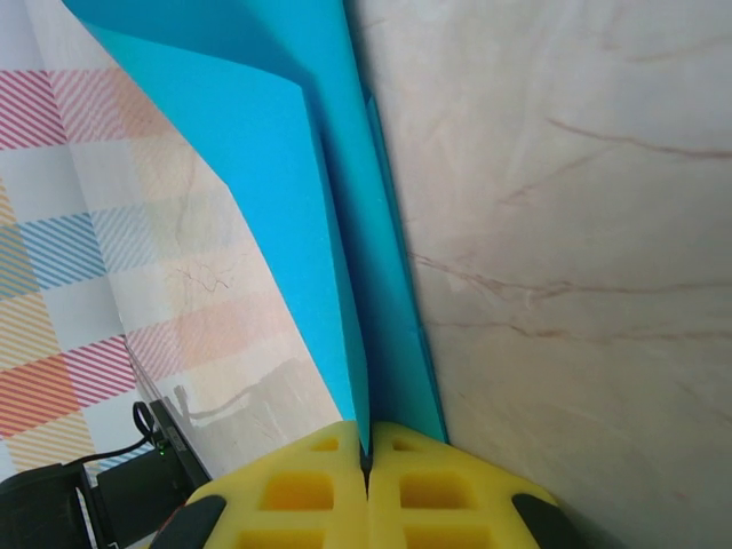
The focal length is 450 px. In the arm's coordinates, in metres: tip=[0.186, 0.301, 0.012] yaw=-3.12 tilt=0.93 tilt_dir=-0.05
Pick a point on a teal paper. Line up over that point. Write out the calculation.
Teal paper: pixel (253, 79)
Where the gripper would land: (388, 434)
Gap right in the picture ≈ -0.027 m
Gap up in the picture ≈ 0.070 m
Picture right, in the arm's axes = (cos(yaw), sin(yaw)) = (cos(-3.12), sin(-3.12)) = (-1.000, -0.022)
Picture up, in the arm's axes = (-sin(yaw), cos(yaw)) = (0.022, -1.000)
Move = gap right × picture right + gap up × picture up = -0.027 × (-1.000, -0.022) + 0.070 × (0.022, -1.000) = (0.029, -0.069) m
New position = tip + move = (0.186, 0.301) + (0.029, -0.069) = (0.215, 0.232) m
Length of the move = √(0.029² + (-0.069)²) = 0.075 m
Lined up before moving (within 0.02 m)? 0.075 ≥ 0.02, so no
